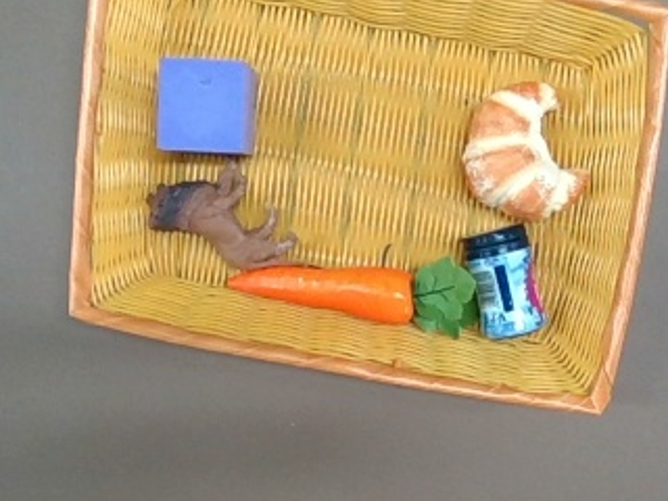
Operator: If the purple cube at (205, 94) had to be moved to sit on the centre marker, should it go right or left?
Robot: right
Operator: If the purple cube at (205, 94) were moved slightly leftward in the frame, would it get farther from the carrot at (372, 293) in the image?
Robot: yes
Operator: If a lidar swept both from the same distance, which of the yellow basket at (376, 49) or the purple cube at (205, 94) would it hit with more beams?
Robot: the yellow basket
